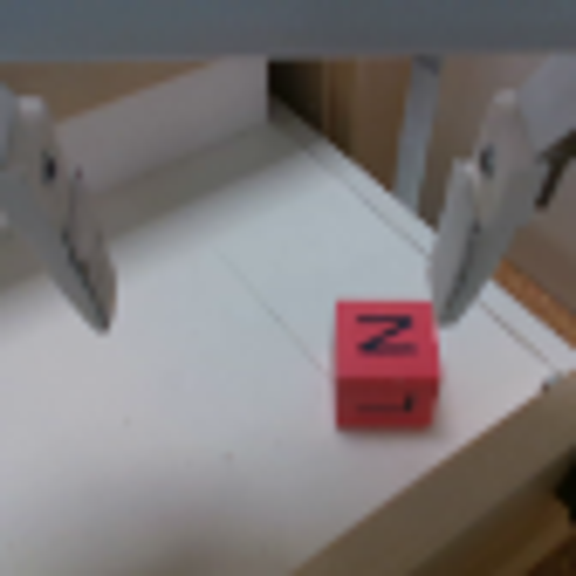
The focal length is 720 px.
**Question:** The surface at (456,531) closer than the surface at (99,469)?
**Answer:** yes

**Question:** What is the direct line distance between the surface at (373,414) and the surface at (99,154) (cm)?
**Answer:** 16.8

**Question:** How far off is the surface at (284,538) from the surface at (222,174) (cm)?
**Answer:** 17.6

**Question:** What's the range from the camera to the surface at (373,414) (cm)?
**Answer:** 25.0

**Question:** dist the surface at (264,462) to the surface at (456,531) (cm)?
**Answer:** 9.6

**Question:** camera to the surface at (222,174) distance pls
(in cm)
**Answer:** 34.3

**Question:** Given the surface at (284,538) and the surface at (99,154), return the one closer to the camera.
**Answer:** surface at (284,538)

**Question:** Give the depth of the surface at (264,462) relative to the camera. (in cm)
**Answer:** 25.0

